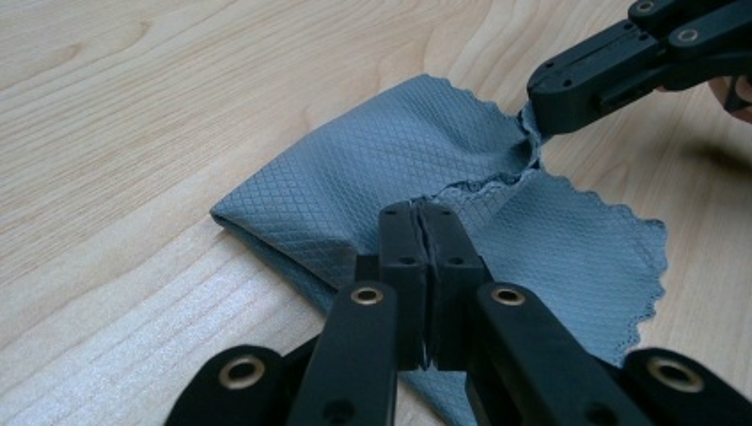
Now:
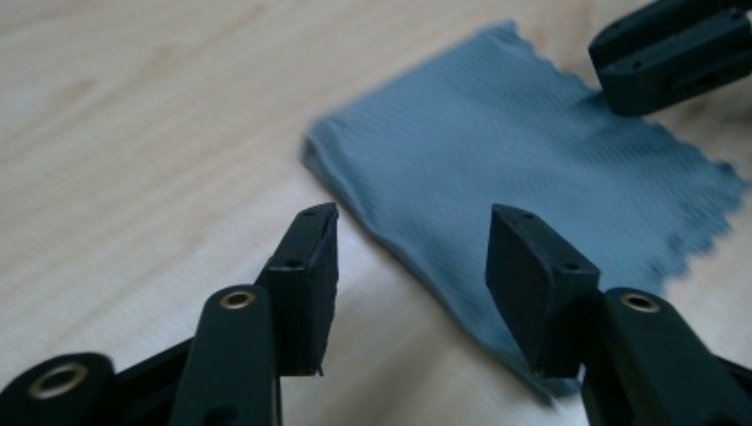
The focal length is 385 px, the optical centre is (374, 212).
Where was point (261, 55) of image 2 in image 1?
[74, 101]
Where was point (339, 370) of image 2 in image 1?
out of view
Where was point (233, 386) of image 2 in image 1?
on the gripper
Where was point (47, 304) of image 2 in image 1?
out of view
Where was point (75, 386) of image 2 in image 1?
on the gripper
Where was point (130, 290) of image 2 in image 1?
out of view
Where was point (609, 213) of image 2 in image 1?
hidden
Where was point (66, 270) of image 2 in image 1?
out of view
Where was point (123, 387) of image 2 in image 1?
on the gripper
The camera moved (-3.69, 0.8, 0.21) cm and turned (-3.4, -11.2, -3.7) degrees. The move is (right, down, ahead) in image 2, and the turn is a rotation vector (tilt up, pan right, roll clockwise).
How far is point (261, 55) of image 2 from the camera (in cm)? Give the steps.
Same point in image 1: (74, 101)
Lens distortion: small
Corrected for the turn = (74, 101) rotated by (3.4, 11.2, 3.7) degrees = (183, 75)
Disparity in x = 183 - 261 = -78 px
Pixels from centre = 183 - 374 = -191 px
Depth = (focal length * move right - pixels from centre * move ahead) / disparity = (385 * (-3.69) - (-191) * 0.21) / (-78) = (-1420.65 - (-40.11)) / (-78) = -1380.54 / (-78) = 17.7 cm
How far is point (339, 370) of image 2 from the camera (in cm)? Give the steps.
Same point in image 1: out of view, so can't triangulate
Depth: about 10.8 cm
